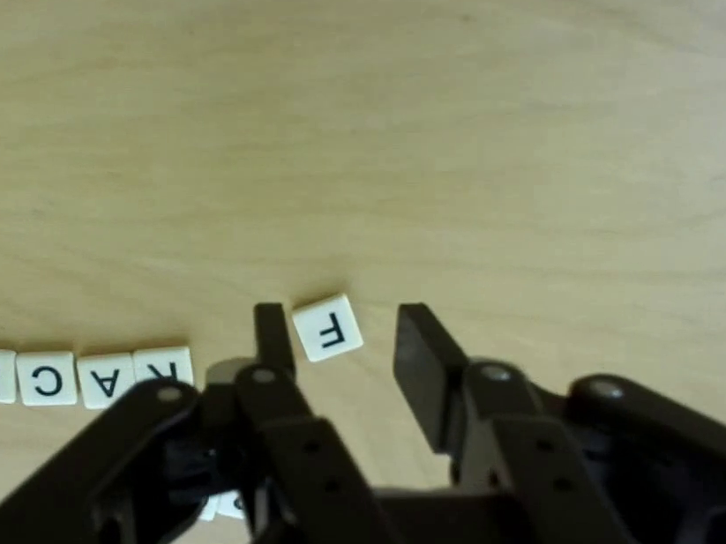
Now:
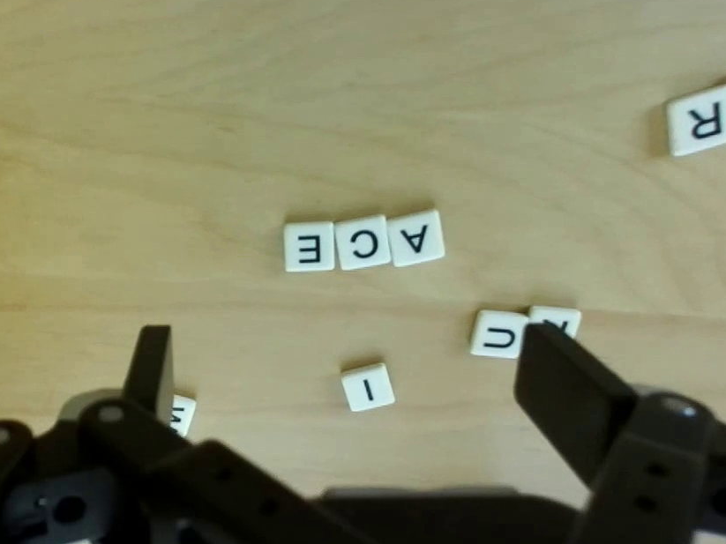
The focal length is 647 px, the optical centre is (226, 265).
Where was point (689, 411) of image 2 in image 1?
on the gripper
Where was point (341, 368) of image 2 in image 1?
hidden
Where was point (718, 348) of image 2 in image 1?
hidden
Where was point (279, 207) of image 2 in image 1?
out of view
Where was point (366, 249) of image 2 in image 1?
[49, 386]
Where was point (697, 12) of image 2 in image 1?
[381, 202]
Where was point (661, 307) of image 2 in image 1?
hidden
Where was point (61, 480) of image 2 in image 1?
on the gripper
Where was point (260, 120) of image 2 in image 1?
out of view
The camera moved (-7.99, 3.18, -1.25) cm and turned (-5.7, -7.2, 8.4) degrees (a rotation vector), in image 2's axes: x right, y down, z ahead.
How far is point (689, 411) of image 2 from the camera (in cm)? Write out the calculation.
Match in image 1: it moves with the camera, so can't triangulate
Estimated depth ≈ 11.4 cm
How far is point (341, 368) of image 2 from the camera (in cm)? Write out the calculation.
Match in image 1: hidden, so can't triangulate
Estimated depth ≈ 27.2 cm
